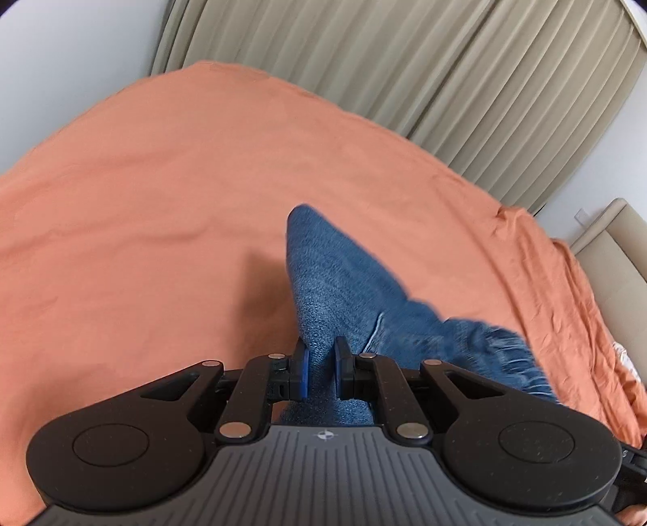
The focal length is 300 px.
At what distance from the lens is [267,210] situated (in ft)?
1.087

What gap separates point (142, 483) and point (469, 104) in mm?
1729

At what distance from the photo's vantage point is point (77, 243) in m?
0.178

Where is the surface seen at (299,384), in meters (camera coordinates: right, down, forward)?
(-0.010, 0.039, 0.100)

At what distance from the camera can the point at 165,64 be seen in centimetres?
97.5

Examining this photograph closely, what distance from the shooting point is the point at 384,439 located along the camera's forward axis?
5.9cm

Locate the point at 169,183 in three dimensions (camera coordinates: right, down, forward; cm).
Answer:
(-16.6, -9.6, 27.7)

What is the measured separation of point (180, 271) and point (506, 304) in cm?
55.7

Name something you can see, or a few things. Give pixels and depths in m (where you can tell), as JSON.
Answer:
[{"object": "orange bed sheet", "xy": [161, 181], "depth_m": 0.271}, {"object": "blue pants", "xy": [339, 283]}]

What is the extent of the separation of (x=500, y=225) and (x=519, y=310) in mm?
385

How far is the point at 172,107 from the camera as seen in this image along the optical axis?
1.235 ft

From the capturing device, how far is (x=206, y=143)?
35.7cm

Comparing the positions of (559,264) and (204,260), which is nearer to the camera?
(204,260)

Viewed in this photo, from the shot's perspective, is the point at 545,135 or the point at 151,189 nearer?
the point at 151,189

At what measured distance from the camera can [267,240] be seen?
0.299 m

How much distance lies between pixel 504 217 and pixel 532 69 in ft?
3.659

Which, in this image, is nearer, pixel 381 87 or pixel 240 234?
pixel 240 234

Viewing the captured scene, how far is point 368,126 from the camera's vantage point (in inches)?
30.33
